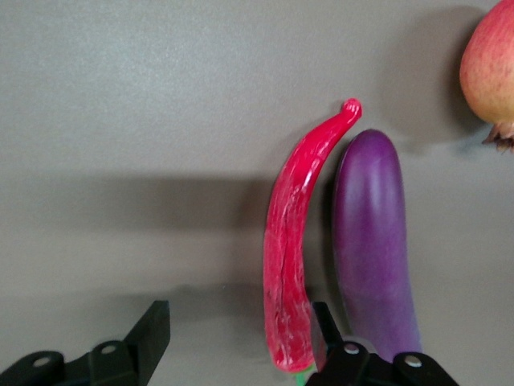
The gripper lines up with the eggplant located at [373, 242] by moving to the right.
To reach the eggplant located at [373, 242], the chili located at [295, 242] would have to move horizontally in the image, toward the right.
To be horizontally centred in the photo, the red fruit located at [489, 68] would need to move left.
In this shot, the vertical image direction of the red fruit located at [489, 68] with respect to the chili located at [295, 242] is up.
